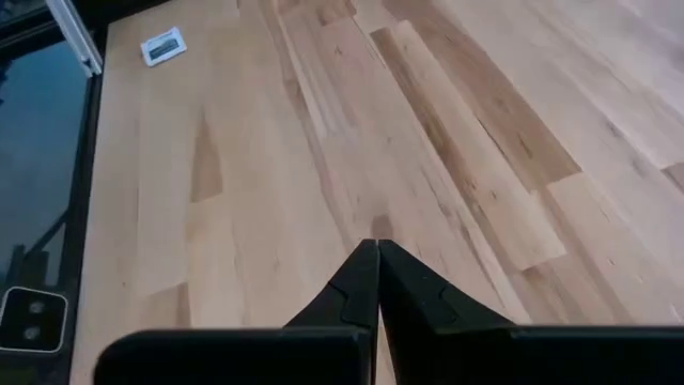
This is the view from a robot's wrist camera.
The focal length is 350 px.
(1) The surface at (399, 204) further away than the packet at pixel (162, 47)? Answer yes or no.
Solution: no
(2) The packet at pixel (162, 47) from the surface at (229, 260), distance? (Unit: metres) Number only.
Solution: 0.309
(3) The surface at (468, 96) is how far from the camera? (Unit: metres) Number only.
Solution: 0.301
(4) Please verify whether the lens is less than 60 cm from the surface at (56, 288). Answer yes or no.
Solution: yes
